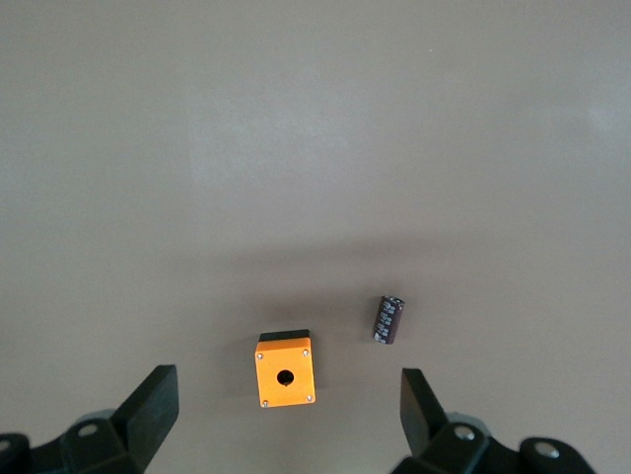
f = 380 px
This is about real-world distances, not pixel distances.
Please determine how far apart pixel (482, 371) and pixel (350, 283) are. approx. 24.6 centimeters
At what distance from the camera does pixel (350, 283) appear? approx. 54.2 centimeters
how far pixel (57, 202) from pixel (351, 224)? approx. 39.7 centimeters
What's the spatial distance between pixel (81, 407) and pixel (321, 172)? approx. 48.7 centimeters
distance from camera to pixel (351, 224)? approx. 52.9 centimeters
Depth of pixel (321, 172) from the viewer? approx. 51.6 centimeters
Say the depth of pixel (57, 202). approx. 50.7 centimeters
